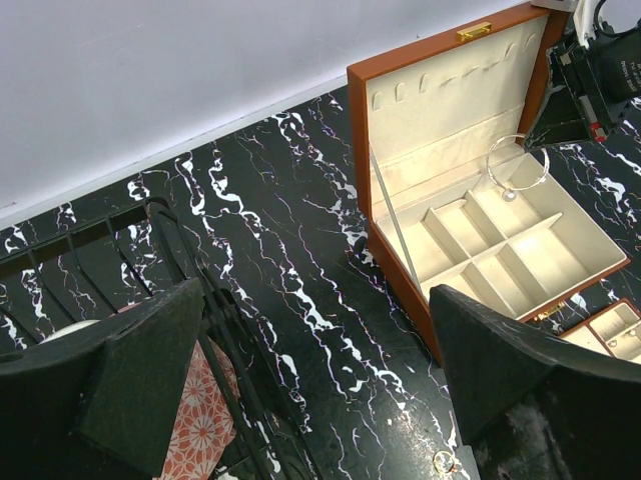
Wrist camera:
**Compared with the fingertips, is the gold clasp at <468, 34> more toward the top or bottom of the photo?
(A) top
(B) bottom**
(A)

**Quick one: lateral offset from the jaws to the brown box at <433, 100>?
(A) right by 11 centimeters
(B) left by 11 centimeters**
(A)

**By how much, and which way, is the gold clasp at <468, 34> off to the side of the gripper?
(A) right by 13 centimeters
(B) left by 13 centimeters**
(A)

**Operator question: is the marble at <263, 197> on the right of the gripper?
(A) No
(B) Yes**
(A)

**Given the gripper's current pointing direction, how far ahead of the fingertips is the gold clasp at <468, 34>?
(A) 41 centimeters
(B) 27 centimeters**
(B)

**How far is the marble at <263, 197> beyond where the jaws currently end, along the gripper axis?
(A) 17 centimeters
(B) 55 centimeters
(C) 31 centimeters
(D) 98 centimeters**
(C)

